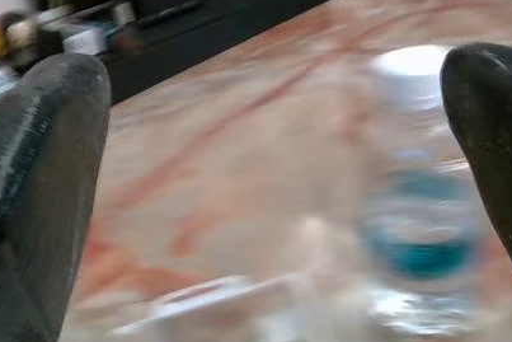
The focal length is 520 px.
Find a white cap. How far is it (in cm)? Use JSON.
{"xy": [407, 71], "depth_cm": 18.3}
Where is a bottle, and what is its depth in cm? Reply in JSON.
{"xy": [421, 226], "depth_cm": 20.6}
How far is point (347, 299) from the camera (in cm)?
25.9
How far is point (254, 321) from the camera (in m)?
0.256
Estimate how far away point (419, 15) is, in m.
0.635
